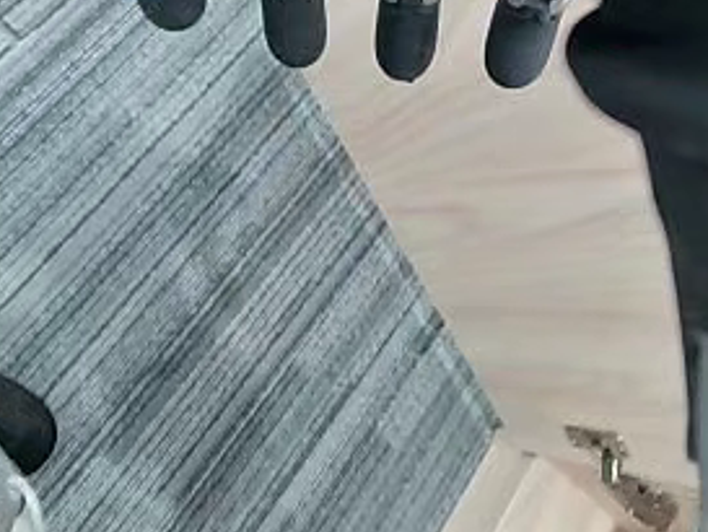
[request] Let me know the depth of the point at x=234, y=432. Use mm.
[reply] Approximately 632 mm
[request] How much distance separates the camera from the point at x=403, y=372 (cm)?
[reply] Approximately 69.8 cm
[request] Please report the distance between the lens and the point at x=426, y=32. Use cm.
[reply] Approximately 18.0 cm
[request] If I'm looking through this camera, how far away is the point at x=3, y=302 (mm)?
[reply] Approximately 566 mm
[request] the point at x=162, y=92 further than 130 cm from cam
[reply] No
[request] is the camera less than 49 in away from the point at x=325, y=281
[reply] Yes
